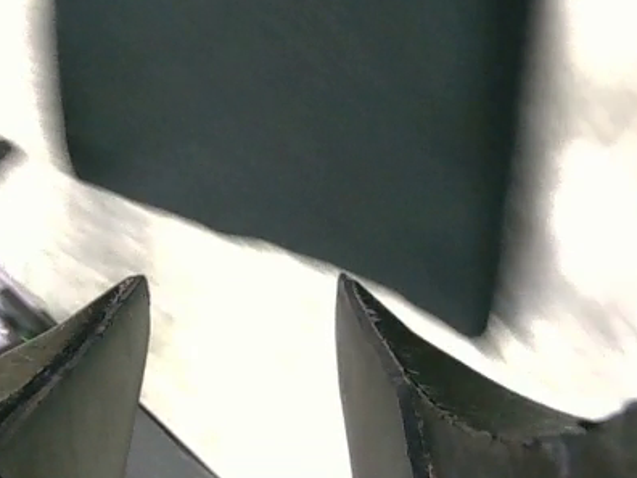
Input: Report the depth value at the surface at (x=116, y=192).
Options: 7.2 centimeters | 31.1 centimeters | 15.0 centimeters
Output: 31.1 centimeters
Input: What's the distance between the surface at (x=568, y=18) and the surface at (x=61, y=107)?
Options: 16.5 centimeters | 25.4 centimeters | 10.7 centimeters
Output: 25.4 centimeters
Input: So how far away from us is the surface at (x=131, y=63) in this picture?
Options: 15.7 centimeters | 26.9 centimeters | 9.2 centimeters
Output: 26.9 centimeters
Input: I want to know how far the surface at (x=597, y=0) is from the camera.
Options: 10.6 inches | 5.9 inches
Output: 5.9 inches
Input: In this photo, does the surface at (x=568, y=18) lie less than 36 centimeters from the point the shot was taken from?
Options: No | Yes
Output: Yes
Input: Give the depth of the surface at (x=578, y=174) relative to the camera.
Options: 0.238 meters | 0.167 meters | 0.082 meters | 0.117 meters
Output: 0.167 meters
